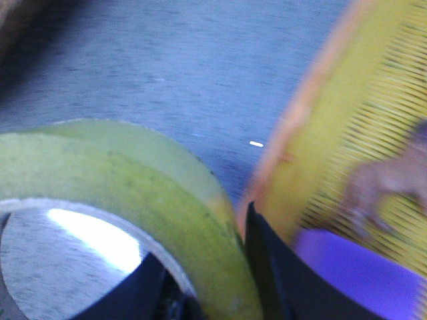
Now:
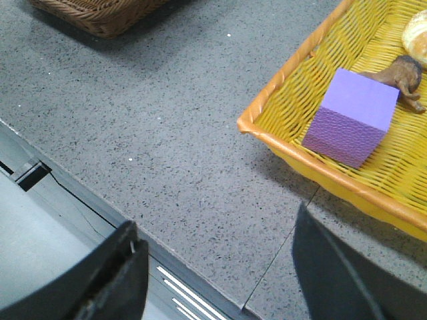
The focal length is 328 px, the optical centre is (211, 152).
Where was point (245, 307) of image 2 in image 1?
out of view
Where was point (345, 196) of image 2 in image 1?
out of view
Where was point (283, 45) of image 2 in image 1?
[252, 76]
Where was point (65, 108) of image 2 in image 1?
out of view
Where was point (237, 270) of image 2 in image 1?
out of view
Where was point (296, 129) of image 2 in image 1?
hidden
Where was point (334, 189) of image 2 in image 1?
out of view
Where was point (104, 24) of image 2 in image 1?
out of view
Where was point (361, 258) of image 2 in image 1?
on the gripper
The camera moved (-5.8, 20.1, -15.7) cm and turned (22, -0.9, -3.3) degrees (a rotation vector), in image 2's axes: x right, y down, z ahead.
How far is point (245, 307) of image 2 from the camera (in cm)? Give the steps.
Same point in image 1: out of view, so can't triangulate
Depth by eye ~ 26.9 cm
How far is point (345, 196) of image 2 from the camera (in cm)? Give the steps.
Same point in image 1: out of view, so can't triangulate
Depth by eye ~ 27.8 cm
